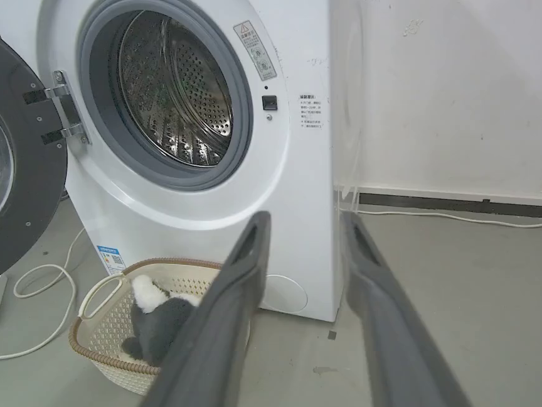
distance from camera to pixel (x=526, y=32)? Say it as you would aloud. Twenty-seven inches.
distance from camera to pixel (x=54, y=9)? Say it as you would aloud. Twenty inches.
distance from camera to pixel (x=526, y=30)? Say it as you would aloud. Twenty-seven inches.
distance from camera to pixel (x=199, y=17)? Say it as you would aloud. Seventeen inches.
